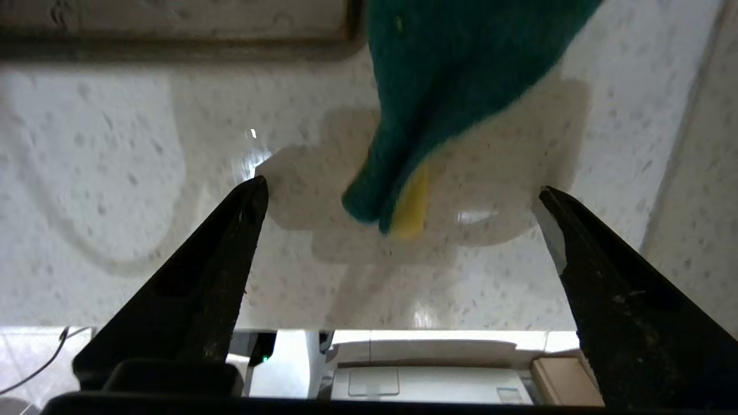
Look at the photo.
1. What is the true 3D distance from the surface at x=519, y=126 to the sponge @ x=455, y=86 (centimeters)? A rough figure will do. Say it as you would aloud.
Three centimetres
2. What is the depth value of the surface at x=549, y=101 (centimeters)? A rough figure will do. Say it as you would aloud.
Twelve centimetres
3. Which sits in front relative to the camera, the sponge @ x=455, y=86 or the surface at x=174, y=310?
The surface at x=174, y=310
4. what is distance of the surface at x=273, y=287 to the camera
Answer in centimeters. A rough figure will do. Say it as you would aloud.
Fourteen centimetres
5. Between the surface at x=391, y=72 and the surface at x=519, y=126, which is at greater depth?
The surface at x=519, y=126
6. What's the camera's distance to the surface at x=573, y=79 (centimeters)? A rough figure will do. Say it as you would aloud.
Eleven centimetres
